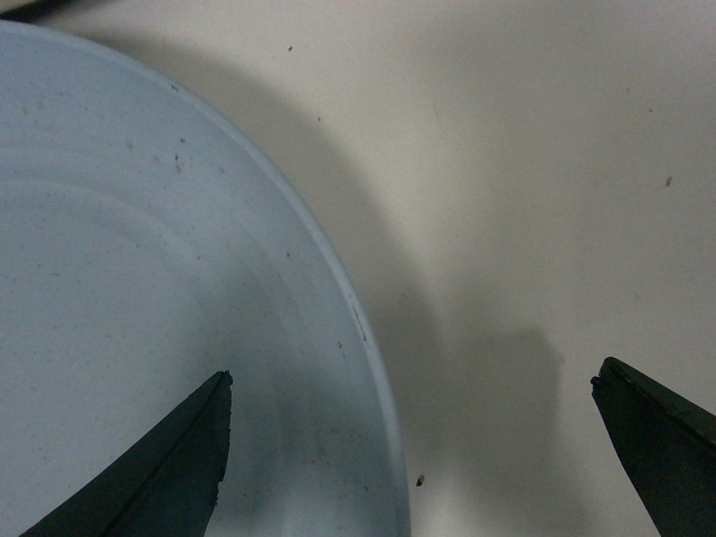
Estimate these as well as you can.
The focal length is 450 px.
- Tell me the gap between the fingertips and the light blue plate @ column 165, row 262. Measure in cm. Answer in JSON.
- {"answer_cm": 6.4}
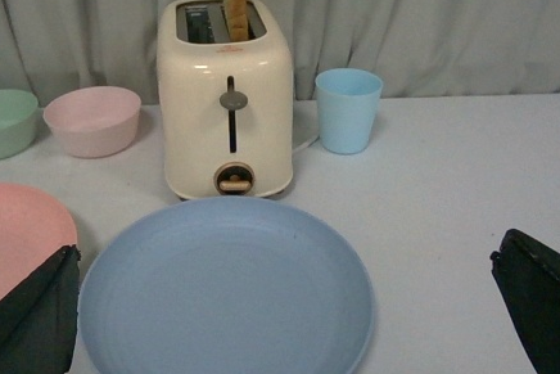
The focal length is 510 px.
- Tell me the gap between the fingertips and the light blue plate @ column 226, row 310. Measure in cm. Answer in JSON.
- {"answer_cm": 32.7}
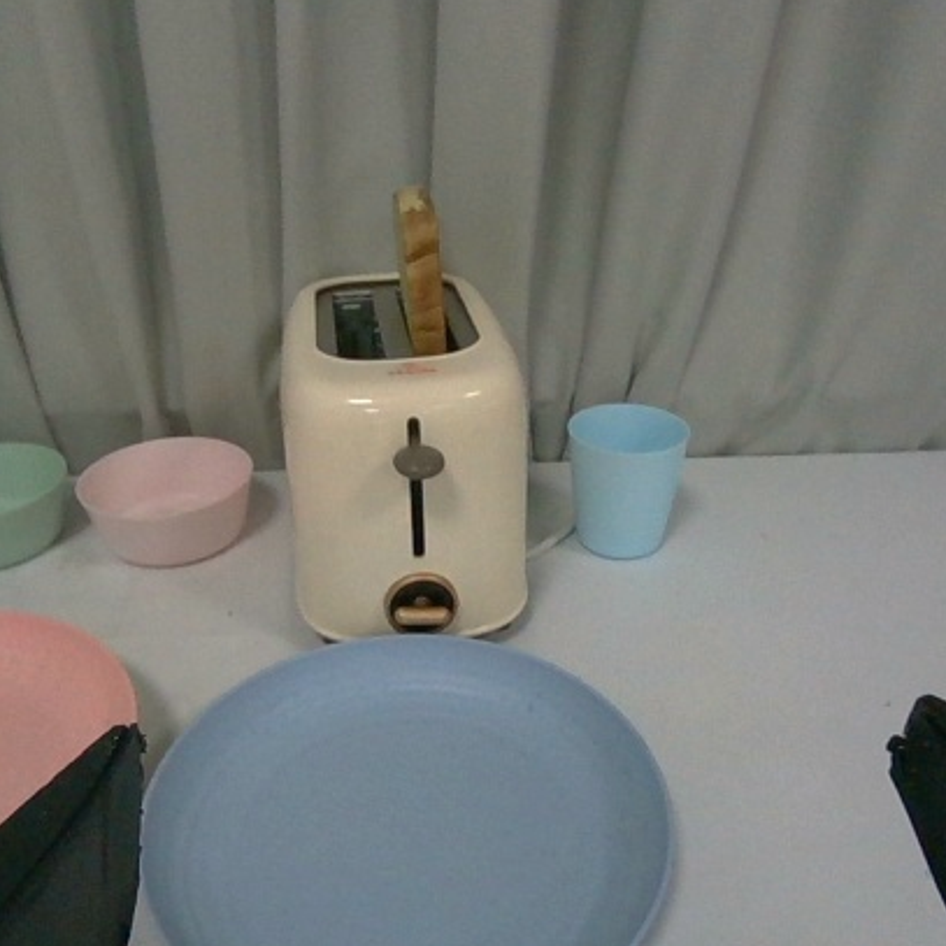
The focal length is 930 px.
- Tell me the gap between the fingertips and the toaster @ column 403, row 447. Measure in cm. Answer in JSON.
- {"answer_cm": 36.0}
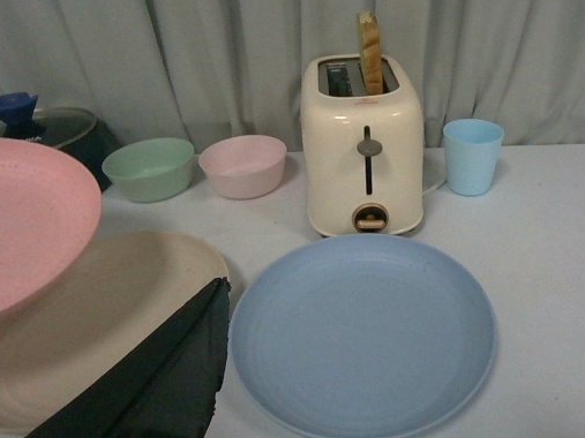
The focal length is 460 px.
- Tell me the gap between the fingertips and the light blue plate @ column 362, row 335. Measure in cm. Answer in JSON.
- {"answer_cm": 32.6}
